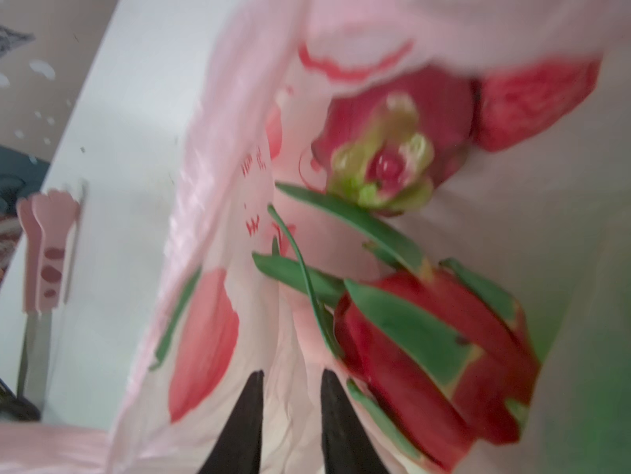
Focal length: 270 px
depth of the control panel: Not in view.
viewer distance to the pink paw-shaped clip: 268 millimeters.
